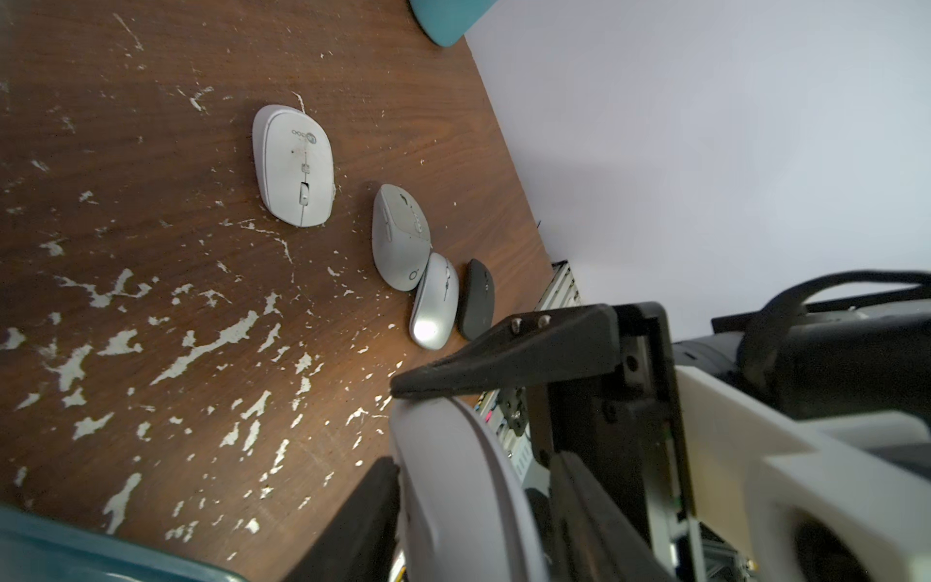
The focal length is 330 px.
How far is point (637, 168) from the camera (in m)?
0.605
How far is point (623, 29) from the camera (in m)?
0.518
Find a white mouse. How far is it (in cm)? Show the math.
Pixel: (292, 152)
Opposite edges: (256, 168), (332, 162)
Span in pixels = √((332 − 256)² + (168 − 162)²) = 76 px
True span ≈ 5.9 cm
Distance = focal length × true span ÷ span in pixels = 330 × 5.9 ÷ 76 = 25.6 cm
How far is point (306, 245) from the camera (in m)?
0.283
